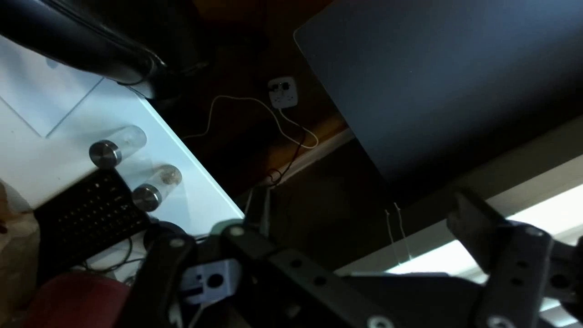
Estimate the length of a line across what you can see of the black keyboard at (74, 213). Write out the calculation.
Real size ≈ 13.9 cm
Edges: (62, 191), (95, 254)
Size in the image = √((95 − 62)² + (254 − 191)²) = 71 px
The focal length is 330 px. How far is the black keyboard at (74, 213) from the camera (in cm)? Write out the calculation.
Distance = focal length × real size / size in the image = 330 × 13.9 / 71 = 64.6 cm
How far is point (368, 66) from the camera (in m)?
0.558
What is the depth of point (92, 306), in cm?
41.5
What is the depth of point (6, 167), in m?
0.648
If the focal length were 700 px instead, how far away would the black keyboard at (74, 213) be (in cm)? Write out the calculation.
Distance = focal length × real size / size in the image = 700 × 13.9 / 71 = 137.0 cm
